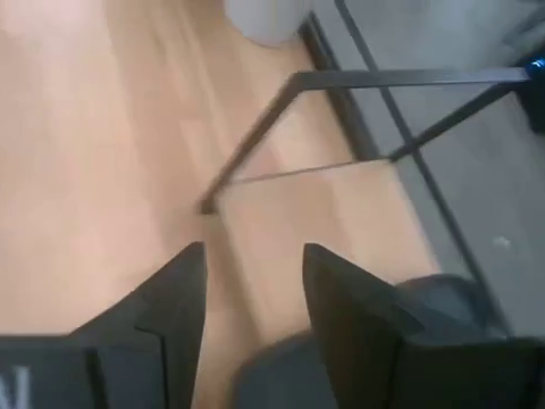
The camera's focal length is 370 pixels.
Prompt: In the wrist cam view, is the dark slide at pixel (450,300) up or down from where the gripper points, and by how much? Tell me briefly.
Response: A correction of 10.7 cm down.

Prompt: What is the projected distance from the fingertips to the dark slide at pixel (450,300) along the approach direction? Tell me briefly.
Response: 13.4 cm along the approach axis.

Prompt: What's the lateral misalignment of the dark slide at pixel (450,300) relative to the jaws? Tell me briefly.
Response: Looks like 15.6 cm to the right.

